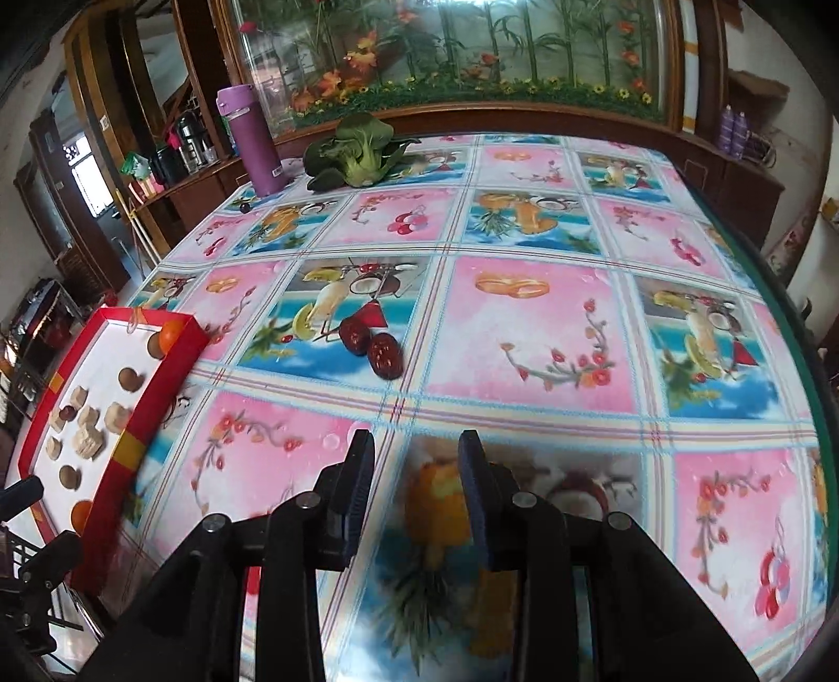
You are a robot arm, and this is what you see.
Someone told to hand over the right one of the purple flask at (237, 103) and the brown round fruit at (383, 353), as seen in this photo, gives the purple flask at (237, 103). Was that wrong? yes
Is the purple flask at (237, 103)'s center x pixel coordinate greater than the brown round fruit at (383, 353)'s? no
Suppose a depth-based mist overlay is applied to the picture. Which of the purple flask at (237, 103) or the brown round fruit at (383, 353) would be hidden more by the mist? the purple flask
